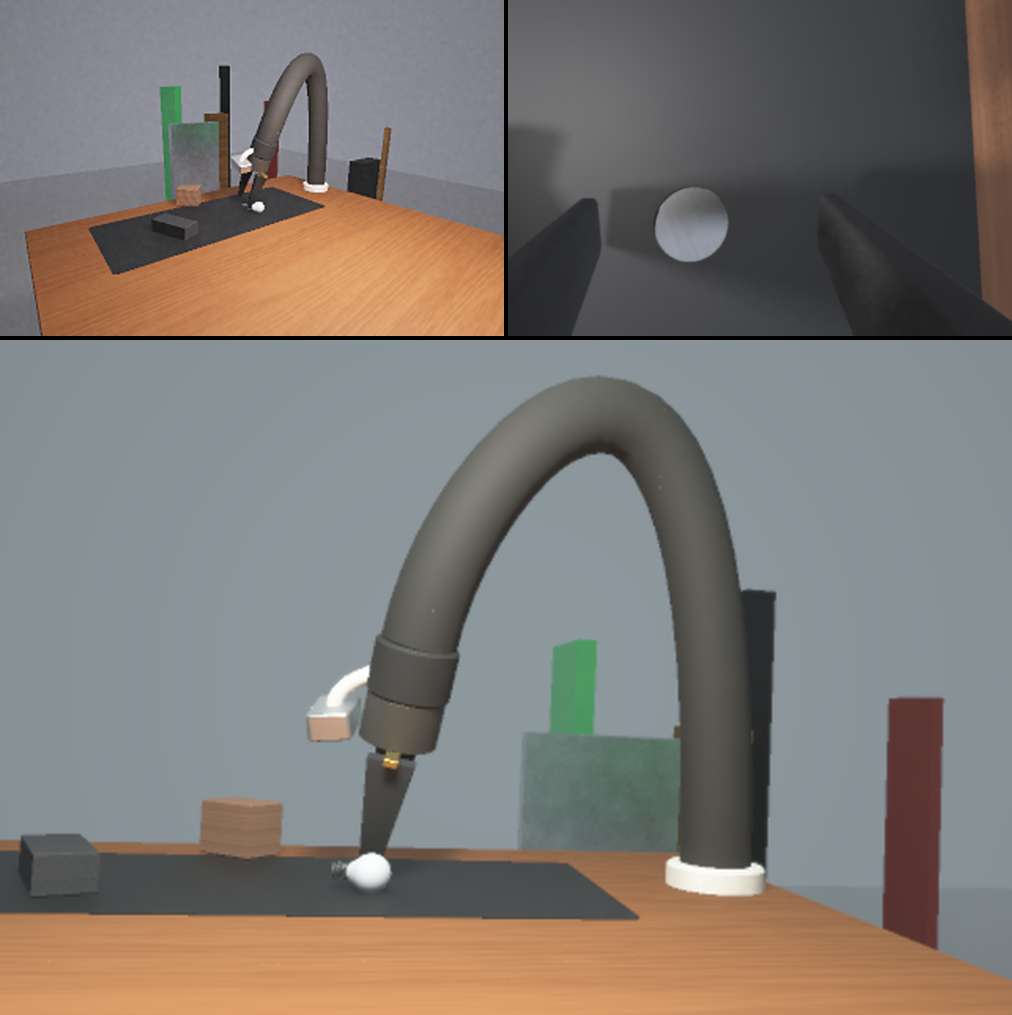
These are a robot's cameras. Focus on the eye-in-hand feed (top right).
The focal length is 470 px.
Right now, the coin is 1.3 centimeters from the gripper tips.
